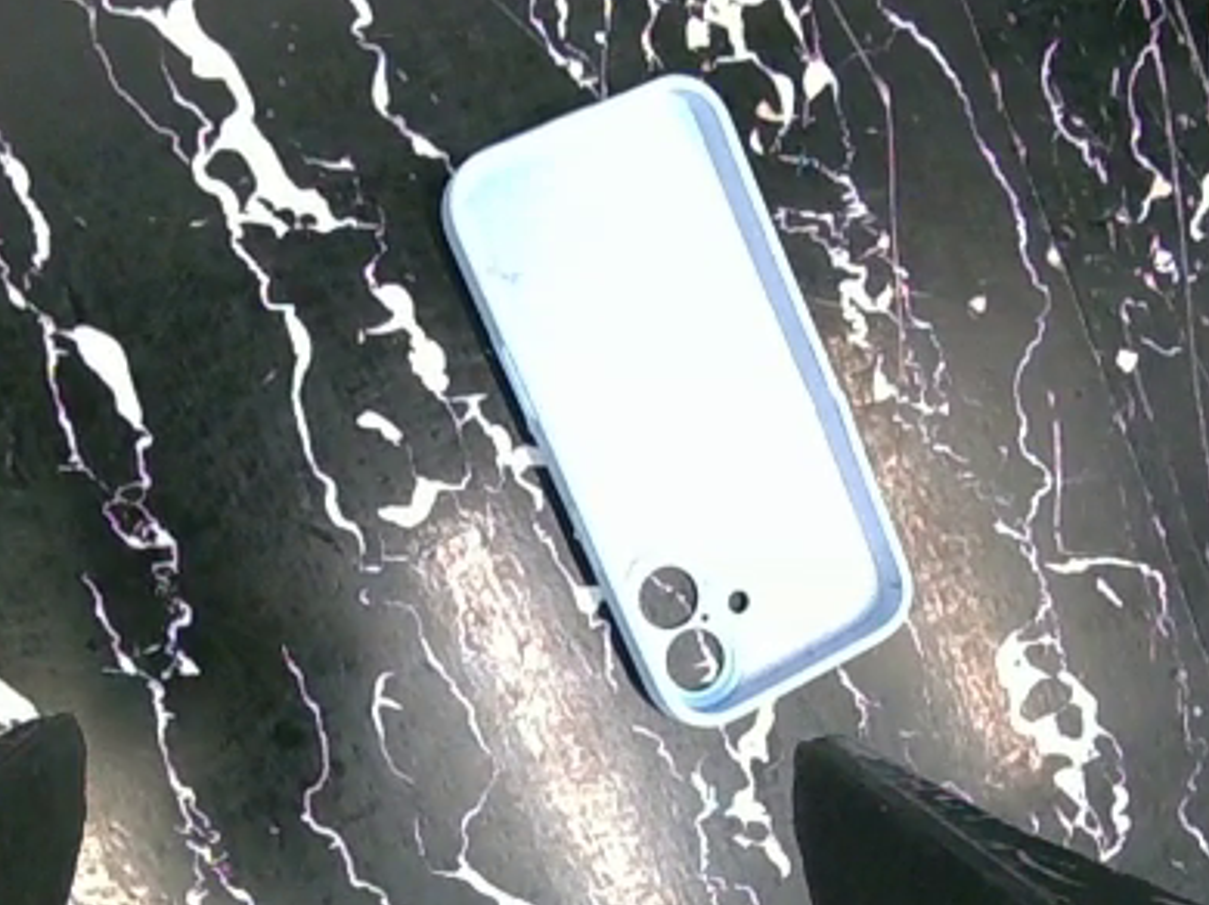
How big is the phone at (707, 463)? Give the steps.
Real size ≈ 15.2 cm
Opposite edges: (565, 119), (798, 683)
Size in the image = √((798 − 565)² + (683 − 119)²) = 610 px
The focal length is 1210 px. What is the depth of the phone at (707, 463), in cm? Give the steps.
Distance from the camera = focal length × real size / size in the image = 1210 × 15.2 / 610 = 30.2 cm
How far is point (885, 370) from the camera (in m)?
0.319
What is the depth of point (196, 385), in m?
0.283
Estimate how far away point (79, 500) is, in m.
0.279
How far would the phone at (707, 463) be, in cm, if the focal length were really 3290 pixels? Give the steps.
Distance from the camera = focal length × real size / size in the image = 3290 × 15.2 / 610 = 82.0 cm
